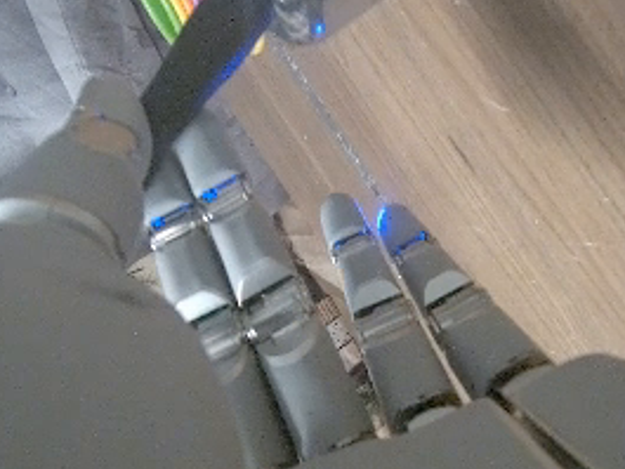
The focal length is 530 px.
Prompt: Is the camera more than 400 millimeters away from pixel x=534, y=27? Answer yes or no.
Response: no

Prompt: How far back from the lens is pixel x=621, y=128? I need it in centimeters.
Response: It's about 18.2 centimeters away.

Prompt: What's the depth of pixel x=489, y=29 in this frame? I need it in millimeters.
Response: The depth is 214 millimeters.

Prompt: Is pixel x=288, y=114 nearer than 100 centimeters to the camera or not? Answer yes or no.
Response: yes

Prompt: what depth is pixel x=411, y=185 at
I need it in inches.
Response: Approximately 13.7 inches.

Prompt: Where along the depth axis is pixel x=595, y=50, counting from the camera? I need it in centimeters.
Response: 17.6 centimeters.

